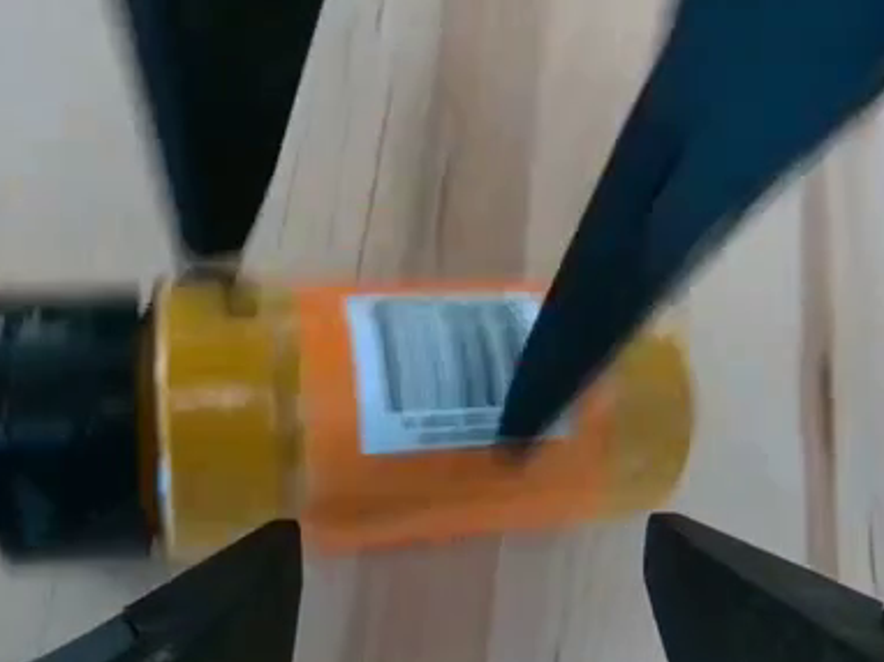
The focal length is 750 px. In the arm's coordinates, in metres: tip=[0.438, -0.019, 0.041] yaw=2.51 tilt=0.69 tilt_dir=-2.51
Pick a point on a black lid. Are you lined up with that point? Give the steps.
Black lid: at (56, 410)
Where the gripper would land, going straight down: (398, 573)
Offset right in the image ≈ -0.060 m
Offset up in the image ≈ 0.018 m
Image right, in the arm's axes = (cos(yaw), sin(yaw)) = (cos(2.51), sin(2.51)) = (-0.807, 0.590)
Image up, in the arm's axes = (-sin(yaw), cos(yaw)) = (-0.590, -0.807)
Move = offset right · image right + offset up · image up = -0.060 · (-0.807, 0.590) + 0.018 · (-0.590, -0.807) = (0.038, -0.050) m
Target = tip + move = (0.438, -0.019) + (0.038, -0.050) = (0.476, -0.069) m
Distance to move = √(0.038² + (-0.050)²) = 0.063 m
Lined up (within 0.02 m)? 0.063 ≥ 0.02, so no
